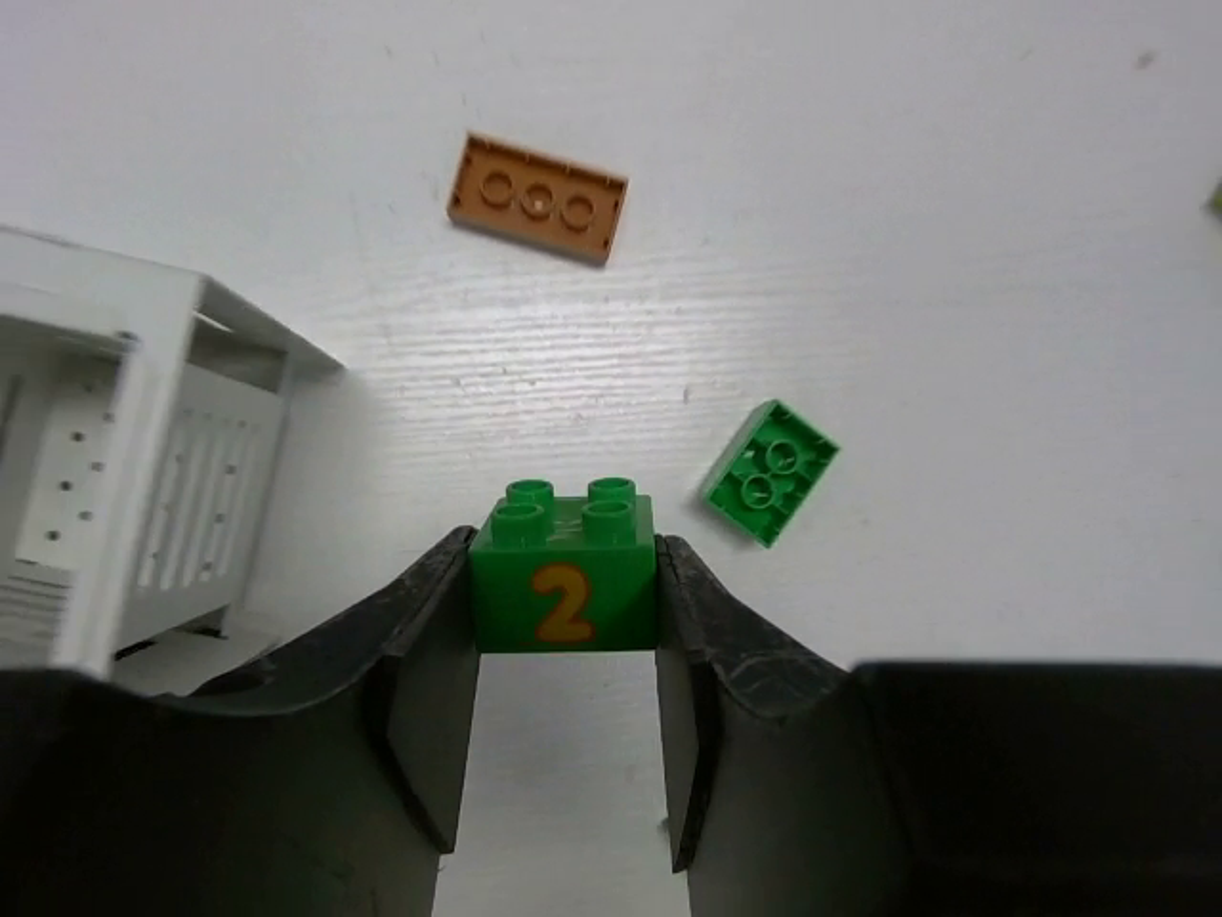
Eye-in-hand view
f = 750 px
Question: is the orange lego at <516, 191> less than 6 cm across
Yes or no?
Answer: yes

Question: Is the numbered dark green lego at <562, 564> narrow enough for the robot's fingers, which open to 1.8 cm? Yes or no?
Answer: no

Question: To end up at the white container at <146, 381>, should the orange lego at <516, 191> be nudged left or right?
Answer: left

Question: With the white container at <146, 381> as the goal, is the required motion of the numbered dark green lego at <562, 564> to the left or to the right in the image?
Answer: left

